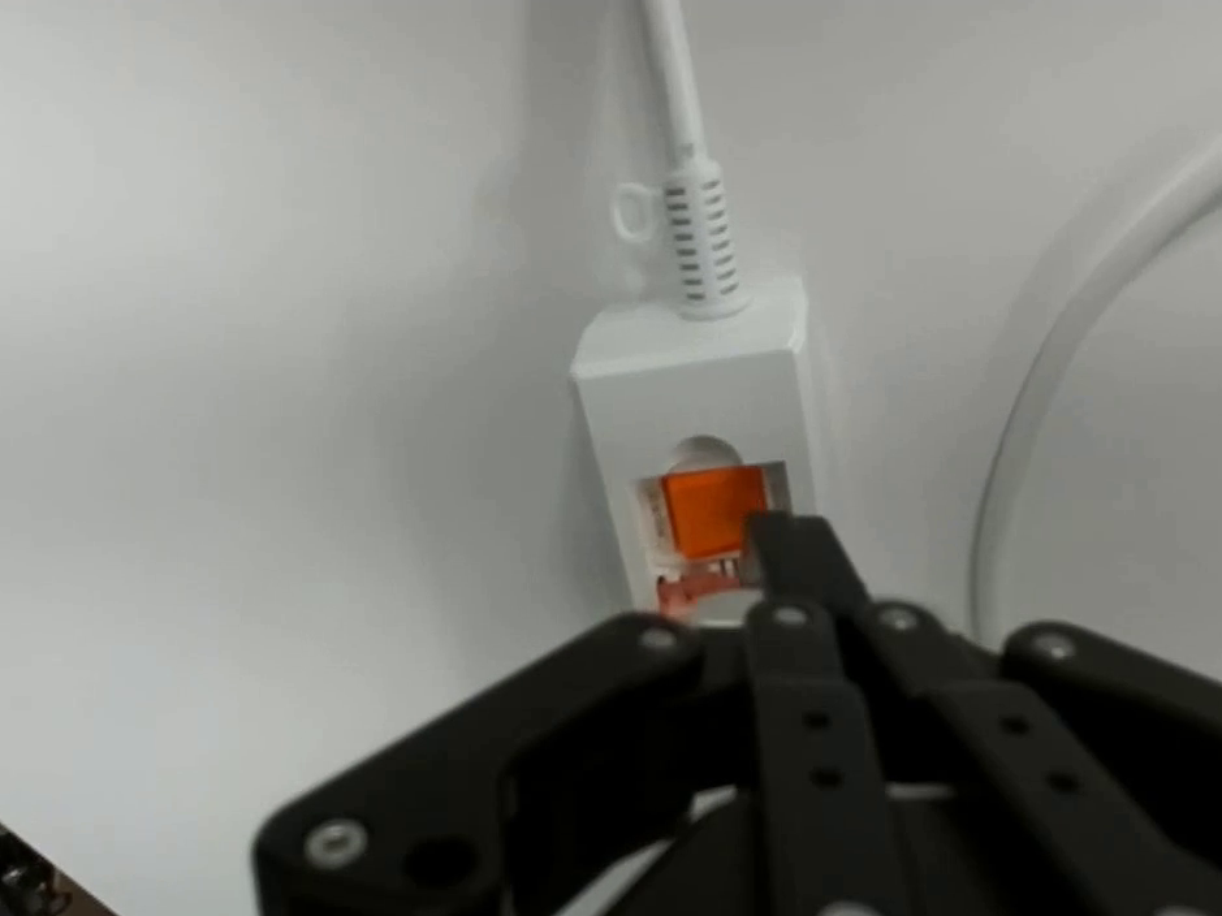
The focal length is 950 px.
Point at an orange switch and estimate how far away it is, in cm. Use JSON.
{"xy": [715, 496], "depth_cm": 20.0}
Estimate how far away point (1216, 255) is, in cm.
20.1
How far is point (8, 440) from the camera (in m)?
0.27
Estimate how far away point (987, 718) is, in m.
0.10
